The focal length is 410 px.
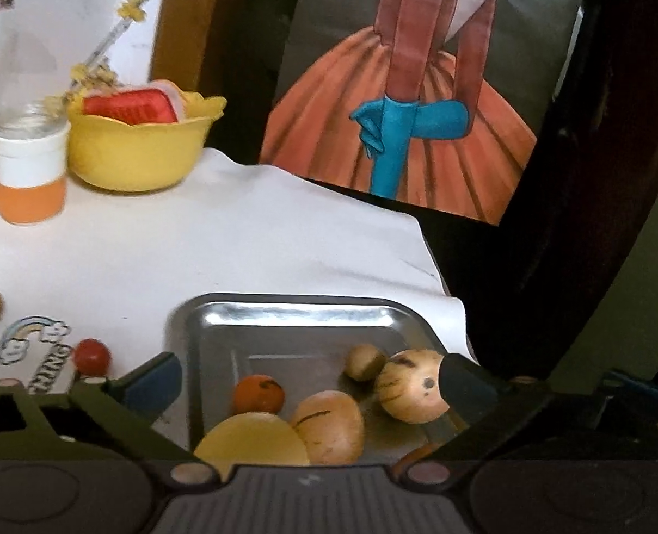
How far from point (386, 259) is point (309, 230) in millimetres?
93

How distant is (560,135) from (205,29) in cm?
80.0

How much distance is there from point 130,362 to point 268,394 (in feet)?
0.313

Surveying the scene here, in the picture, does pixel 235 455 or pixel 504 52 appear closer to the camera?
pixel 235 455

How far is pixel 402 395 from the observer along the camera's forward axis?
238 mm

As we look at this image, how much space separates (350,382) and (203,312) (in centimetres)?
11.7

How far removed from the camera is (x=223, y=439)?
0.163 metres

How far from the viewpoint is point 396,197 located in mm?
877

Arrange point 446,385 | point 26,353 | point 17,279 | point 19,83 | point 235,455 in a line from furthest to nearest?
point 19,83, point 17,279, point 26,353, point 235,455, point 446,385

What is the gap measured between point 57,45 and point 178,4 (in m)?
0.189

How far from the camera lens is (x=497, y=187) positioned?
88.1 centimetres

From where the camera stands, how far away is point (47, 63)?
32.7cm

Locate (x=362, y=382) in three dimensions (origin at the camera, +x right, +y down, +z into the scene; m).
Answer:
(0.024, 0.081, 0.276)

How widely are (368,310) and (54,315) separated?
0.815ft

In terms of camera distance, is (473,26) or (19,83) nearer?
(19,83)

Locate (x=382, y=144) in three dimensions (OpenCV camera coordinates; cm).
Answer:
(11.2, -25.2, 80.8)

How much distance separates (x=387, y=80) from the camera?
732mm

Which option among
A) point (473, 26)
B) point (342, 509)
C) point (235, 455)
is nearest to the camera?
point (342, 509)

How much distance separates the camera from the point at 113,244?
334mm

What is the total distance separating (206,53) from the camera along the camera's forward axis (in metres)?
0.510

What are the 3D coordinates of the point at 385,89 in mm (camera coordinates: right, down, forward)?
(114, -350, 744)

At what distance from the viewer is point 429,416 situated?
239mm

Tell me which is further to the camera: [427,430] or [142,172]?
[142,172]
